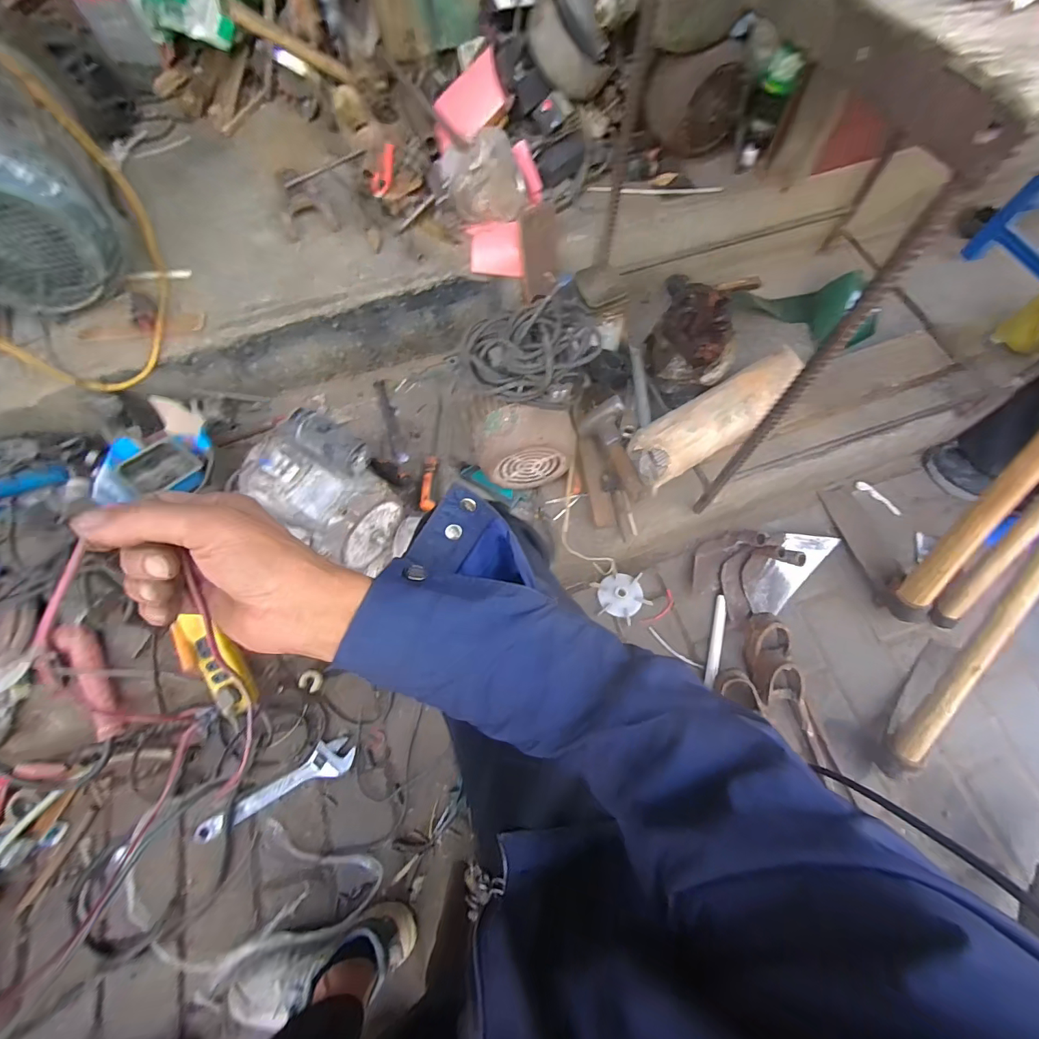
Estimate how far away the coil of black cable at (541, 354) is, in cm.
71.0
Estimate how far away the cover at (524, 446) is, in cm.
77.8
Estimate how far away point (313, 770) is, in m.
0.83
